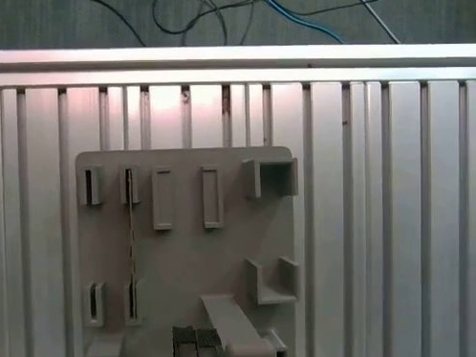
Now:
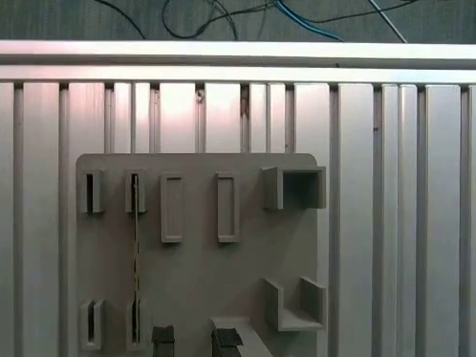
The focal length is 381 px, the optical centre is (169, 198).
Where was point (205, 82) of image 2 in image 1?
[190, 84]
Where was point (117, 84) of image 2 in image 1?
[110, 88]
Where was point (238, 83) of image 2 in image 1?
[220, 84]
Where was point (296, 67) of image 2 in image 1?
[272, 68]
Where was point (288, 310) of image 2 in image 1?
[267, 286]
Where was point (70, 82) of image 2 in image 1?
[67, 87]
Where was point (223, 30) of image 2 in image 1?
[212, 24]
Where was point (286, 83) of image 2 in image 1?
[263, 83]
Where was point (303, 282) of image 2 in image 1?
[281, 261]
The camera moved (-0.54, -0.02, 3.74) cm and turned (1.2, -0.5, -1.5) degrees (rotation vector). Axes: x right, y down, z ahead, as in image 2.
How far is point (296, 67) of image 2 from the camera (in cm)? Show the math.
Same point in image 1: (272, 68)
Lens distortion: small
Corrected for the turn = (272, 68) rotated by (-1.2, 0.5, 1.5) degrees = (278, 79)
Parallax in x = 278 - 296 = -18 px
Pixels from centre = 278 - 169 = 109 px
Depth = (focal length * move right - pixels from centre * move ahead) / parallax = (381 * (-0.54) - 109 * 3.74) / (-18) = (-205.74 - 407.66) / (-18) = -613.4 / (-18) = 34.1 cm
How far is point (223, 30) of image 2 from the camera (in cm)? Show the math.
Same point in image 1: (212, 24)
Lens distortion: small
Corrected for the turn = (212, 24) rotated by (-1.2, 0.5, 1.5) degrees = (219, 35)
Parallax in y = 35 - 30 = 5 px, too small to triangulate
Estimated depth ≈ 117.4 cm
